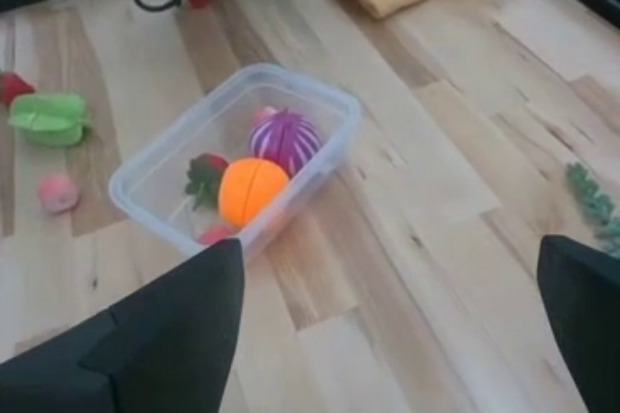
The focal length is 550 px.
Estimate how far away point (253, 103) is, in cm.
47.7
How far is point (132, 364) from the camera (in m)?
0.062
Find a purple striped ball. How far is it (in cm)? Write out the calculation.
Pixel: (283, 140)
Opposite edges: (265, 159), (306, 118)
Span in the image = √((306 − 265)² + (159 − 118)²) = 58 px
Actual span ≈ 4.6 cm
Distance from the camera = focal length × actual span / span in the image = 550 × 4.6 / 58 = 43.6 cm
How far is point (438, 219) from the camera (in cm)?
40.7
